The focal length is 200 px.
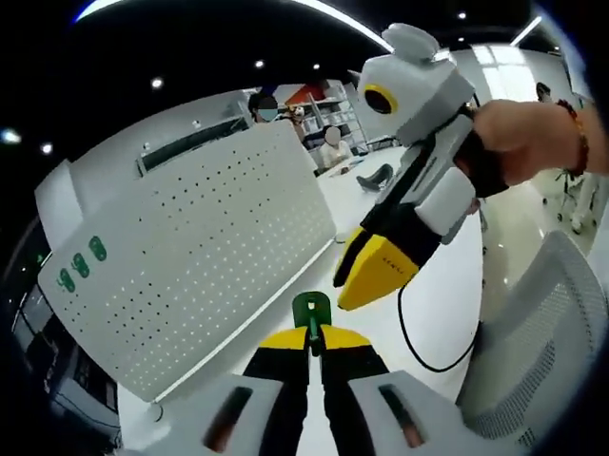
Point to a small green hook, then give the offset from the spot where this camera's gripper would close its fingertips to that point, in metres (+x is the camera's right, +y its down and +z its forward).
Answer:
[310,309], offset (0.003, 0.000, 0.001)

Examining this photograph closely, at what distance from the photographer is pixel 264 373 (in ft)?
0.198

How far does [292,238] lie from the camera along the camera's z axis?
0.498 m

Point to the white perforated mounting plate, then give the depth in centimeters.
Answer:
(199, 256), 33.9 centimeters

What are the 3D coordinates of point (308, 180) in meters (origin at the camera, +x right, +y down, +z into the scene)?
(-0.002, -0.139, 0.531)

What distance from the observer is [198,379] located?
0.938 feet

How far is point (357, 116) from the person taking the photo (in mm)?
4326

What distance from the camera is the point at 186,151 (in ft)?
7.397

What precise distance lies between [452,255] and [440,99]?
357 mm

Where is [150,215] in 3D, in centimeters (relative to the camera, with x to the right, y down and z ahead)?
(-27.8, -3.0, 27.1)

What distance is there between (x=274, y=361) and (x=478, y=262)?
0.394 meters

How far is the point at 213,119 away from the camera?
252.9 centimetres

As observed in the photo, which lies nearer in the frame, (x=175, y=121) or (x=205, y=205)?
(x=205, y=205)

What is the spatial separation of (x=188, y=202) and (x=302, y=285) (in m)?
0.310

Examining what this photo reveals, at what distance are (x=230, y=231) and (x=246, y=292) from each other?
137 mm

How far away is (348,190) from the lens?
38.86 inches

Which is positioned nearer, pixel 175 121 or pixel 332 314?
pixel 332 314

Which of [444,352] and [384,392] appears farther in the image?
[444,352]

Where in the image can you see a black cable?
(411,348)

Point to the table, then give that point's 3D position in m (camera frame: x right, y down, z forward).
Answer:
(438, 294), at (0.217, 0.105, 0.278)

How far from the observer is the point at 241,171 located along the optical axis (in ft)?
1.295
